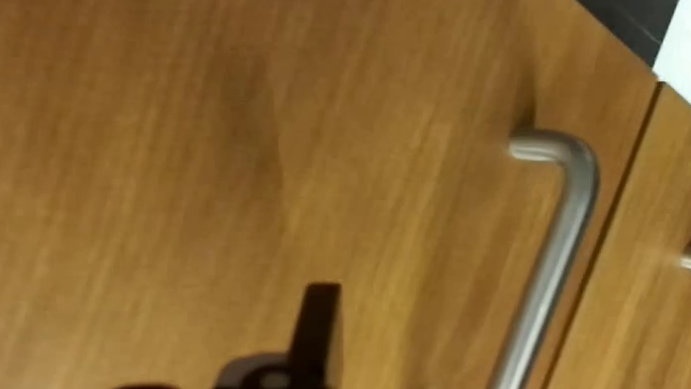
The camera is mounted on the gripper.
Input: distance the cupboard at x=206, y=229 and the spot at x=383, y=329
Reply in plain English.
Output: Measured in 3D, the distance from the cupboard at x=206, y=229 to the spot at x=383, y=329 is 6.1 cm.
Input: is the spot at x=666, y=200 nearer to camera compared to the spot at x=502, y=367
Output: no
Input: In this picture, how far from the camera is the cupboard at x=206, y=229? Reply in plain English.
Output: In this image, the depth of the cupboard at x=206, y=229 is roughly 17.8 cm.
